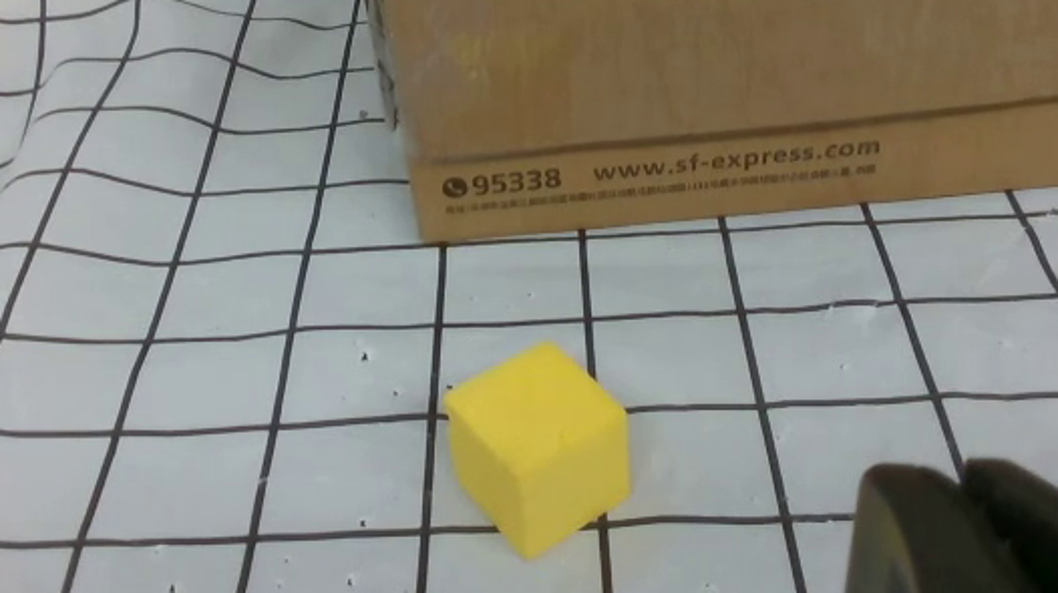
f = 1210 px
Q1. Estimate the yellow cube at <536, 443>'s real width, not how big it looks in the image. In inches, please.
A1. 1.9 inches.

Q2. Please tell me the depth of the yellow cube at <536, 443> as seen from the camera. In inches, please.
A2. 11.6 inches.

